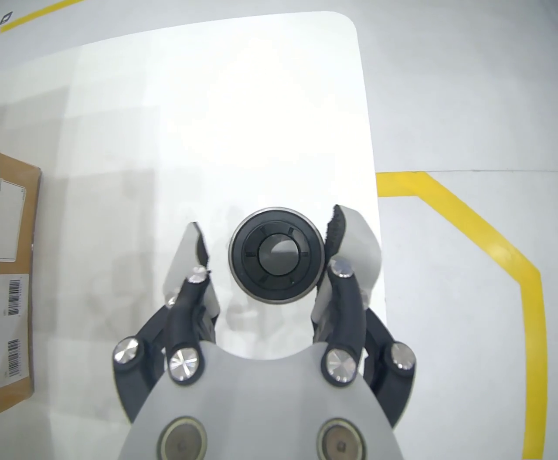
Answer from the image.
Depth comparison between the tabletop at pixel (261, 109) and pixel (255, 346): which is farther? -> The tabletop at pixel (261, 109)
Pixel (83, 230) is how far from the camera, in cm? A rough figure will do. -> 19 cm
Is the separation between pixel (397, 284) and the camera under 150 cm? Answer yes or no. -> Yes
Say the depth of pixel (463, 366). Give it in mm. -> 635 mm
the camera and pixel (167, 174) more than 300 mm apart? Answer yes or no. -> No
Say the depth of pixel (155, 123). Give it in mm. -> 200 mm
